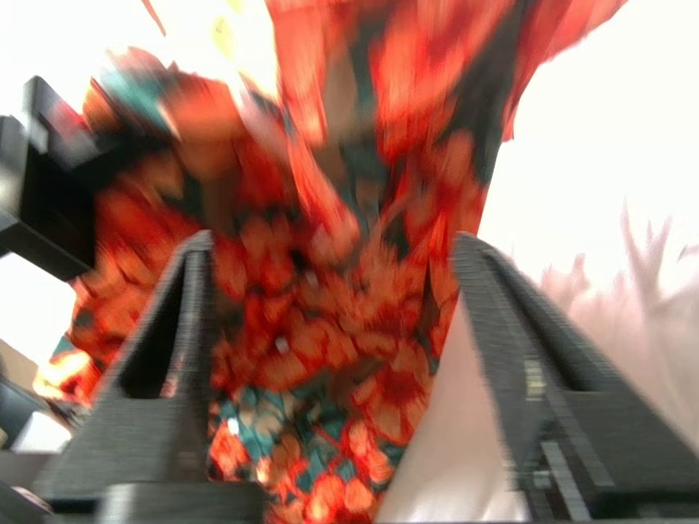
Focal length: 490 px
The actual distance between the surface at (578, 60) and the surface at (145, 184) is close to 531 millimeters.
In this image, the depth of the surface at (624, 136) is roughly 539 millimeters.
From the lens, the surface at (571, 251) is about 510 millimeters away.
